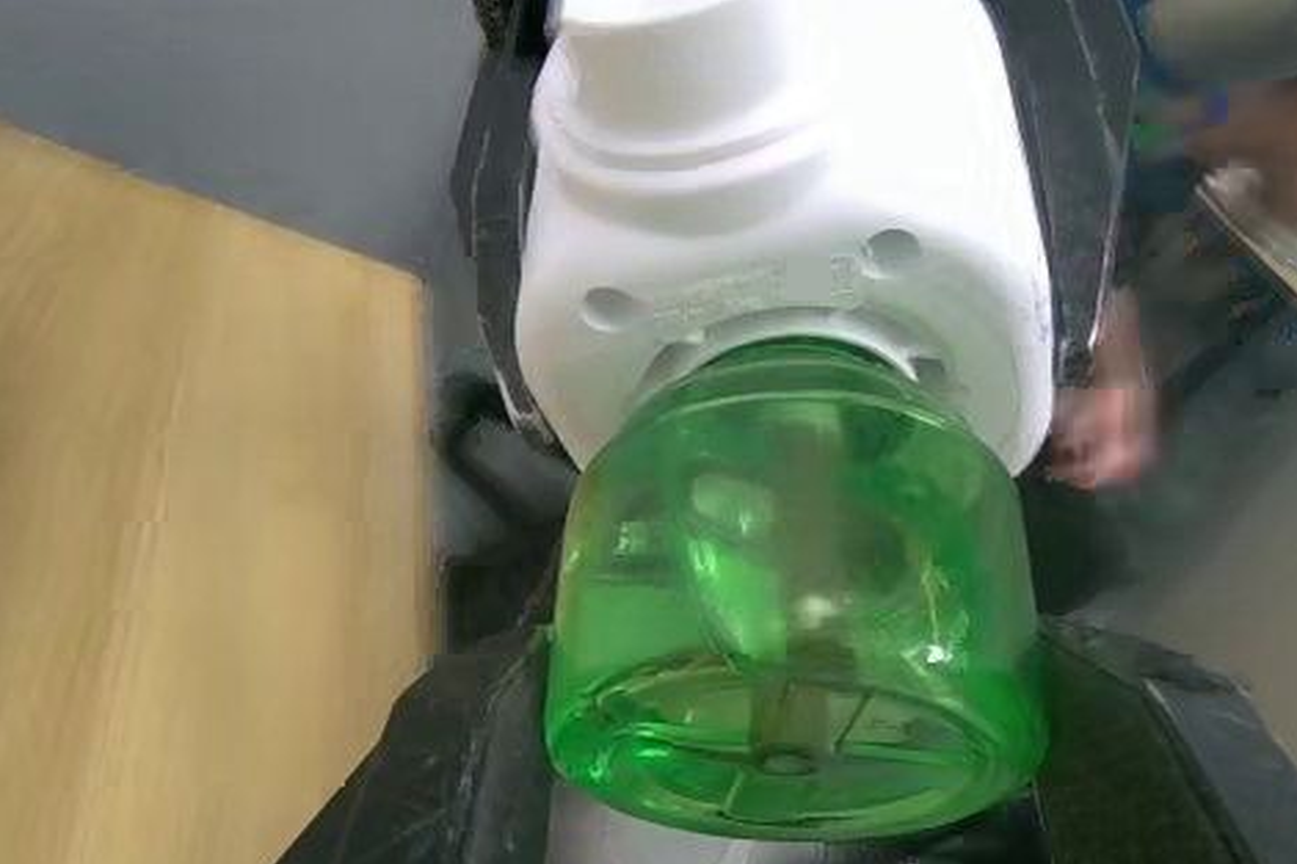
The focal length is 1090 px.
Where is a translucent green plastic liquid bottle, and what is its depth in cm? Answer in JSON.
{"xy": [793, 655], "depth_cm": 8.1}
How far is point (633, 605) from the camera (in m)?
0.087
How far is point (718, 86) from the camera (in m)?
0.085
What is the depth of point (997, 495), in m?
0.091
